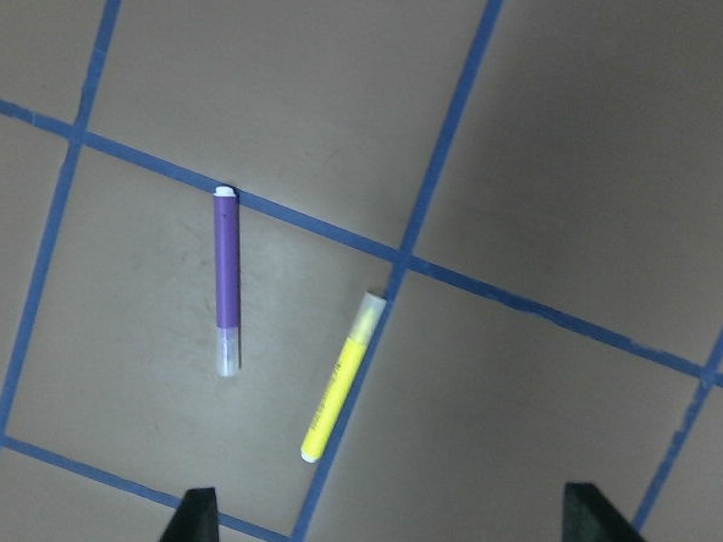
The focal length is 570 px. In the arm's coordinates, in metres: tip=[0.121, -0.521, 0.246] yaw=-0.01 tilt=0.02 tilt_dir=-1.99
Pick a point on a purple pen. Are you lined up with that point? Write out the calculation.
Purple pen: at (226, 206)
Where the gripper would land: (365, 329)
Offset right in the picture ≈ -0.095 m
Offset up in the picture ≈ 0.088 m
Picture right, in the arm's axes = (cos(yaw), sin(yaw)) = (cos(-0.01), sin(-0.01)) = (1.000, -0.010)
Picture up, in the arm's axes = (-sin(yaw), cos(yaw)) = (0.010, 1.000)
Move = offset right * picture right + offset up * picture up = -0.095 * (1.000, -0.010) + 0.088 * (0.010, 1.000) = (-0.094, 0.089) m
New position = tip + move = (0.121, -0.521) + (-0.094, 0.089) = (0.027, -0.432) m
Length of the move = sqrt((-0.094)^2 + 0.089^2) = 0.129 m
Lined up (within 0.02 m)? 0.129 >= 0.02, so no
